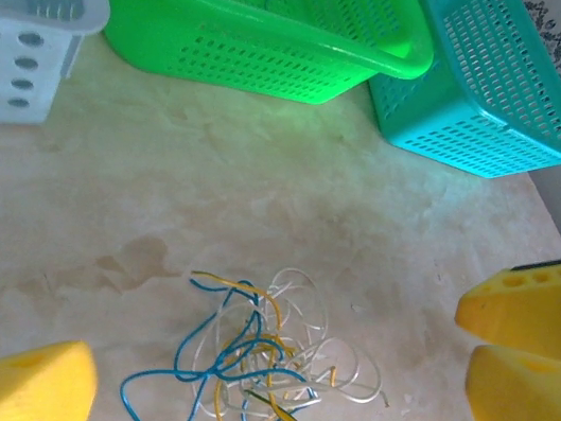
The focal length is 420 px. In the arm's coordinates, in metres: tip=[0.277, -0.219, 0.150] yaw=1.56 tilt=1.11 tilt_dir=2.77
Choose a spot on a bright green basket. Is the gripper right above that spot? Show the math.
Bright green basket: at (342, 22)
Spot straight below the gripper: (106, 411)
Gap right in the image ≈ 0.124 m
Gap up in the image ≈ 0.325 m
Image right, in the arm's axes = (cos(yaw), sin(yaw)) = (cos(1.56), sin(1.56)) = (0.011, 1.000)
Image up, in the arm's axes = (-sin(yaw), cos(yaw)) = (-1.000, 0.011)
Move = gap right × image right + gap up × image up = 0.124 × (0.011, 1.000) + 0.325 × (-1.000, 0.011) = (-0.324, 0.128) m
Goal = tip + move = (0.277, -0.219) + (-0.324, 0.128) = (-0.047, -0.091) m
Length of the move = √((-0.324)² + 0.128²) = 0.348 m
Lined up (within 0.02 m)? 0.348 ≥ 0.02, so no
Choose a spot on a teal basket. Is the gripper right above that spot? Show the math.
Teal basket: at (490, 112)
Spot straight below the gripper: (106, 411)
Gap right in the image ≈ 0.210 m
Gap up in the image ≈ 0.212 m
Image right, in the arm's axes = (cos(yaw), sin(yaw)) = (cos(1.56), sin(1.56)) = (0.011, 1.000)
Image up, in the arm's axes = (-sin(yaw), cos(yaw)) = (-1.000, 0.011)
Move = gap right × image right + gap up × image up = 0.210 × (0.011, 1.000) + 0.212 × (-1.000, 0.011) = (-0.210, 0.212) m
Goal = tip + move = (0.277, -0.219) + (-0.210, 0.212) = (0.067, -0.007) m
Length of the move = √((-0.210)² + 0.212²) = 0.298 m
Lined up (within 0.02 m)? 0.298 ≥ 0.02, so no
